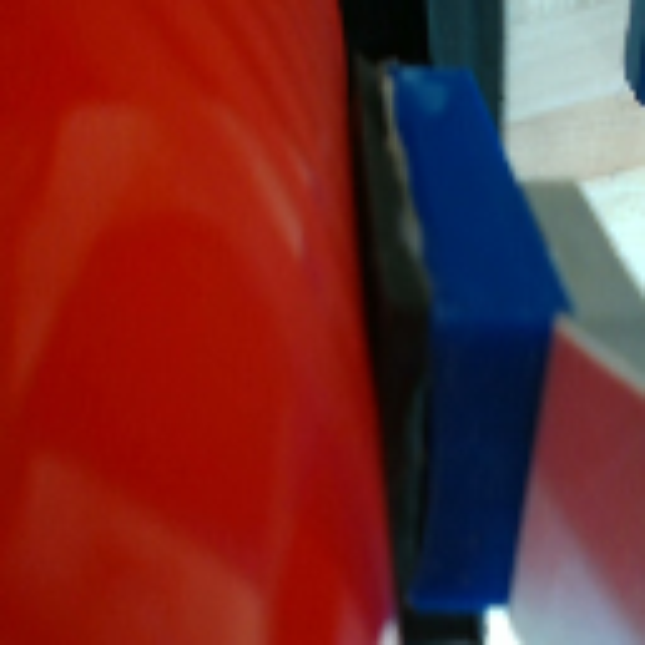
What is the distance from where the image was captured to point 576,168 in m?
0.472

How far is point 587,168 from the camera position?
471 mm

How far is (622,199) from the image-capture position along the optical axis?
464 mm

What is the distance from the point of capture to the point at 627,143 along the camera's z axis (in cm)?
46.7

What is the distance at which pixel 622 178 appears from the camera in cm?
46.4

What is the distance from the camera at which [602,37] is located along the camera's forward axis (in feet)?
1.627

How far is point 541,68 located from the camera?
1.640 ft
